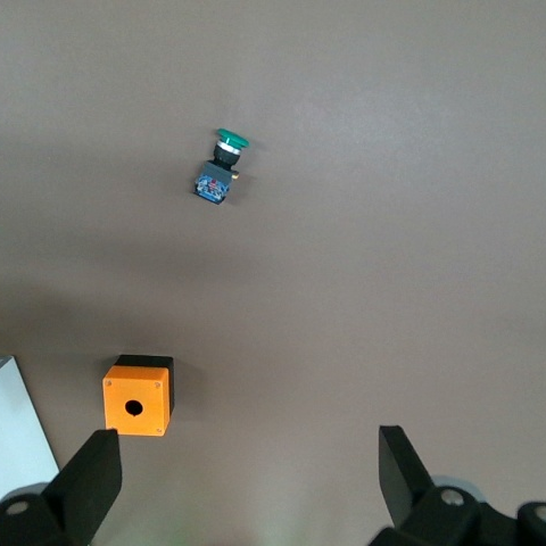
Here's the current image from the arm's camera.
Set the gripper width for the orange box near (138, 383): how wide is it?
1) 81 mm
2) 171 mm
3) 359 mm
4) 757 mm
1)
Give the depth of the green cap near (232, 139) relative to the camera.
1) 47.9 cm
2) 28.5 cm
1)
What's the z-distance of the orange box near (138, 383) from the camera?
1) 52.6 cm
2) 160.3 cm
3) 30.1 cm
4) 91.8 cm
1)
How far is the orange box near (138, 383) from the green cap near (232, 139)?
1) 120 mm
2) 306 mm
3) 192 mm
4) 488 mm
2)
